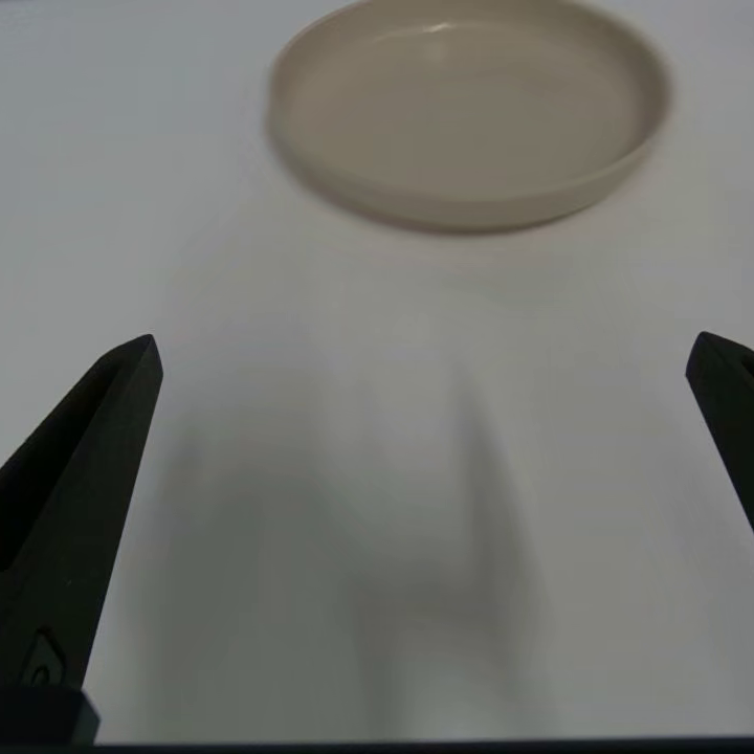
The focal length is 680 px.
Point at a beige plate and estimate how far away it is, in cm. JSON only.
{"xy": [468, 111], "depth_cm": 38.6}
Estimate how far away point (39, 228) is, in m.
0.345
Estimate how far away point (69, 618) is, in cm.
8.1
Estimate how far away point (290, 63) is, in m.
0.385
